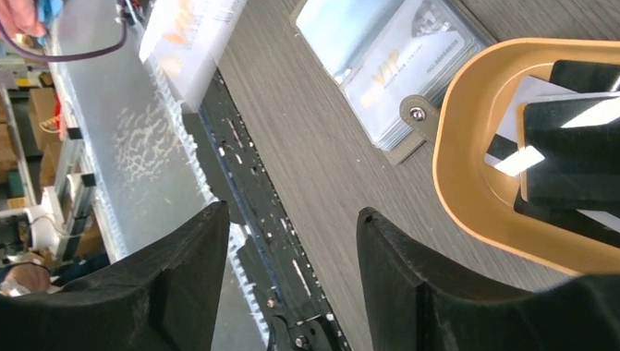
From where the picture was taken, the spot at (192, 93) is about 21 cm away.
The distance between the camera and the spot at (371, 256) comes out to 12 cm.
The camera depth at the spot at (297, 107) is 36 cm.
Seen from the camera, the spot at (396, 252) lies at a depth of 10 cm.
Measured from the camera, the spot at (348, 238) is 34 cm away.
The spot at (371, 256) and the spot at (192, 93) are 13 cm apart.
